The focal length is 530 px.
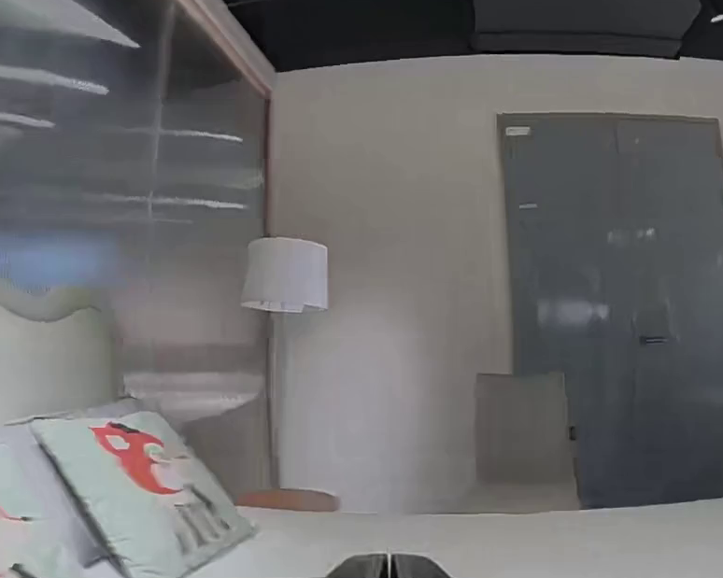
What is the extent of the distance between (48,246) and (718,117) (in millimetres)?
3532

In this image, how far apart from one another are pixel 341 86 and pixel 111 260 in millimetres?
2057

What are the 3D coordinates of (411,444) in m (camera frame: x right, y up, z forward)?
(0.273, -0.866, 2.854)

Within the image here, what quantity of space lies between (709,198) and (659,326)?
0.860 meters

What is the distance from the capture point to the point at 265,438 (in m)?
2.798

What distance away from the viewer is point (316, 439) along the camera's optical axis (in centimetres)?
295.8

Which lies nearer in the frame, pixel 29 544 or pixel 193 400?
pixel 29 544

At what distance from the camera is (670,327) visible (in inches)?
104.95

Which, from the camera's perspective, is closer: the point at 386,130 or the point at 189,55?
the point at 189,55

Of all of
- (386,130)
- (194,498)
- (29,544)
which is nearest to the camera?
(29,544)

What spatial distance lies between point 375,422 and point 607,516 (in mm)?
1857

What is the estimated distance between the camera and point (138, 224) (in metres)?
1.857

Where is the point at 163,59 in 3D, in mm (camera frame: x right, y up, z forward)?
(-846, 986, 2055)

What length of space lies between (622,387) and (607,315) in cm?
42.0

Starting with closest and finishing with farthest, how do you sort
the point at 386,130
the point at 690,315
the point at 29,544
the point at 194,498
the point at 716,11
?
the point at 29,544 → the point at 194,498 → the point at 716,11 → the point at 690,315 → the point at 386,130

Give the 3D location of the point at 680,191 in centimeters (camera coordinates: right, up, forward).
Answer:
(186.1, 61.2, 273.6)

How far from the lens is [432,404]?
9.392 ft

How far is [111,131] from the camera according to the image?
170.1 centimetres

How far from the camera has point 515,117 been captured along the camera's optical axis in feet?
9.765

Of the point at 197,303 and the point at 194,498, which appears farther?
the point at 197,303

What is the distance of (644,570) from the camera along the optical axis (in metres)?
0.797

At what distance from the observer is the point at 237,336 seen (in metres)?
2.627

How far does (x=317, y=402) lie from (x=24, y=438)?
7.032 ft
